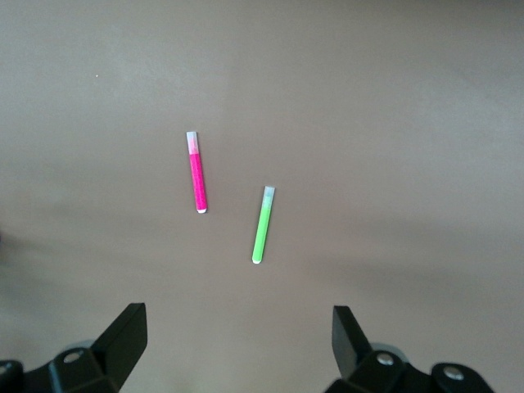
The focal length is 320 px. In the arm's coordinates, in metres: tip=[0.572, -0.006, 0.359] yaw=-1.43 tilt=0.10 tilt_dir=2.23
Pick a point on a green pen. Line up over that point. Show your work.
Green pen: at (270, 190)
Going straight down, the gripper lands at: (274, 198)
Gap right in the picture ≈ -0.005 m
Gap up in the picture ≈ 0.013 m
Picture right, in the arm's axes = (cos(yaw), sin(yaw)) = (cos(-1.43), sin(-1.43)) = (0.140, -0.990)
Picture up, in the arm's axes = (-sin(yaw), cos(yaw)) = (0.990, 0.140)
Move = gap right · picture right + gap up · picture up = -0.005 · (0.140, -0.990) + 0.013 · (0.990, 0.140) = (0.012, 0.007) m
Target = tip + move = (0.572, -0.006) + (0.012, 0.007) = (0.584, 0.001) m
Distance to move = √(0.012² + 0.007²) = 0.014 m
Already lined up (within 0.02 m)? 0.014 < 0.02, so yes
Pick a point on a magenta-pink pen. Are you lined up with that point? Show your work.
Magenta-pink pen: at (199, 190)
Going straight down, the gripper lands at: (274, 198)
Gap right in the picture ≈ -0.121 m
Gap up in the picture ≈ 0.014 m
Picture right, in the arm's axes = (cos(yaw), sin(yaw)) = (cos(-1.43), sin(-1.43)) = (0.140, -0.990)
Picture up, in the arm's axes = (-sin(yaw), cos(yaw)) = (0.990, 0.140)
Move = gap right · picture right + gap up · picture up = -0.121 · (0.140, -0.990) + 0.014 · (0.990, 0.140) = (-0.003, 0.122) m
Target = tip + move = (0.572, -0.006) + (-0.003, 0.122) = (0.569, 0.116) m
Distance to move = √((-0.003)² + 0.122²) = 0.122 m
Lined up (within 0.02 m)? 0.122 ≥ 0.02, so no
